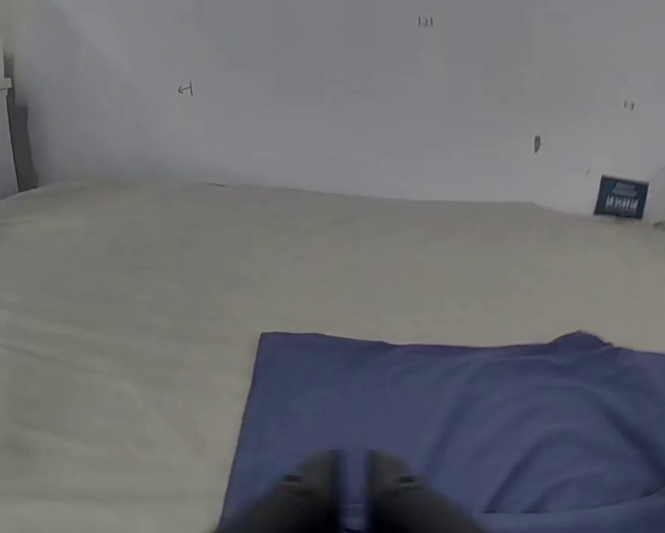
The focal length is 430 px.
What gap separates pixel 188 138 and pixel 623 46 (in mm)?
1266

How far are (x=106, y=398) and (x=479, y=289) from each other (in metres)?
0.534

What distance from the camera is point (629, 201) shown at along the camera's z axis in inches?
42.56

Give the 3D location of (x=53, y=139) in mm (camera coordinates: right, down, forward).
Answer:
(-937, -421, 1207)

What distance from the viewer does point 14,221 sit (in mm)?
817

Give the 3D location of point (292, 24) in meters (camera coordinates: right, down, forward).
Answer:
(-0.109, -0.630, 1.006)

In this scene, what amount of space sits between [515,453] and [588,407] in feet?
0.389

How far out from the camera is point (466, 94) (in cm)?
103.1

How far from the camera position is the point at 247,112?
3.664 ft

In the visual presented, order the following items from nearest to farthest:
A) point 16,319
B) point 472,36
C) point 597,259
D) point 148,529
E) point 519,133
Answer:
point 148,529, point 16,319, point 597,259, point 472,36, point 519,133

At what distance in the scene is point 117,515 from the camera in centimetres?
28.3

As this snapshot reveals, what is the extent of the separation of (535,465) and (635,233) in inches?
35.12

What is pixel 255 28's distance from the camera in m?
1.018

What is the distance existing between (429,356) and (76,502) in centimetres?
39.6

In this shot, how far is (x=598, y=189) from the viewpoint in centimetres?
108.3

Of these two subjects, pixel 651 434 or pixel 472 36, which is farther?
pixel 472 36

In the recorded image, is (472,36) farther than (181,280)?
Yes

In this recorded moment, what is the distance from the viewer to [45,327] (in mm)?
490

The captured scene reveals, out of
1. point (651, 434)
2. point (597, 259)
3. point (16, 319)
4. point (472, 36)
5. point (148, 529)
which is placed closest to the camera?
point (148, 529)

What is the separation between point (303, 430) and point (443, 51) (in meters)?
0.982

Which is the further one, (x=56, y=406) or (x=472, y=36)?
(x=472, y=36)

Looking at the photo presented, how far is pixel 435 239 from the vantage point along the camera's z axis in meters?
0.820

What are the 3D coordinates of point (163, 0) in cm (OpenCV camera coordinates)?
(-48.2, -74.4, 99.9)
